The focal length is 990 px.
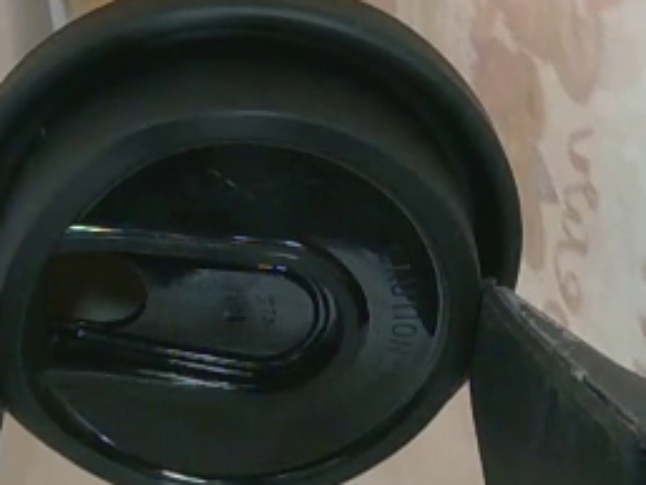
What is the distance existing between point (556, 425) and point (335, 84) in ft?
0.164

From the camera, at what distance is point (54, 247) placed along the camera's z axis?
0.405 feet

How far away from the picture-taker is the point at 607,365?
0.362 feet

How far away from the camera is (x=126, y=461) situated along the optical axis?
5.83 inches

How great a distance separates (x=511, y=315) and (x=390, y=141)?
0.026 m

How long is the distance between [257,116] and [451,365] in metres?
0.050

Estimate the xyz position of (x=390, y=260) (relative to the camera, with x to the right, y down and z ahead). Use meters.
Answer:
(0.009, 0.002, 0.135)

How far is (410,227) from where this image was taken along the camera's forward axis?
5.17 inches

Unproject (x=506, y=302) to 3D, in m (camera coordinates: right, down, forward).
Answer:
(0.024, 0.008, 0.133)

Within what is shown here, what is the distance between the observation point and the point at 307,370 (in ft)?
0.473

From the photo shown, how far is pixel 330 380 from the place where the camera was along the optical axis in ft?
0.477

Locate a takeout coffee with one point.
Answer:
(232, 285)

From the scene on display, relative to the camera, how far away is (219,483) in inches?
5.99

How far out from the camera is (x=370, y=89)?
13.0 cm
